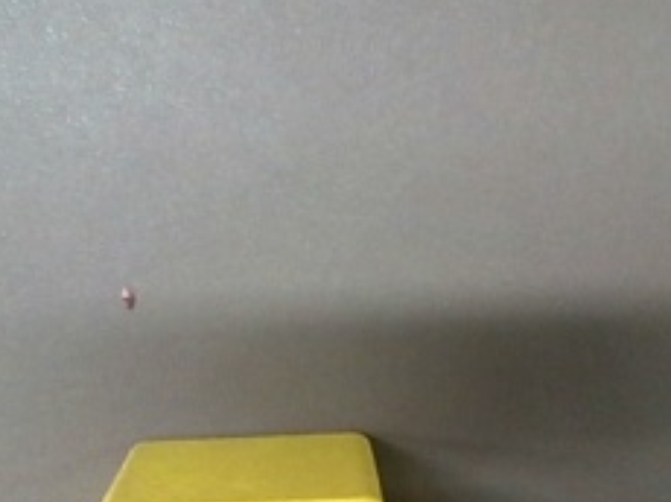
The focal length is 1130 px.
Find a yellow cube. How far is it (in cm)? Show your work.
Location: (299, 474)
Edges: (106, 499), (375, 465)
Span in the image = √((375 − 106)² + (499 − 465)²) = 271 px
Physical span ≈ 5.1 cm
Distance = focal length × physical span ÷ span in the image = 1130 × 5.1 ÷ 271 = 21.3 cm
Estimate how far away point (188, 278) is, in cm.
23.5
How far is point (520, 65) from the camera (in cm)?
23.3
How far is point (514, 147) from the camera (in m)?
0.234
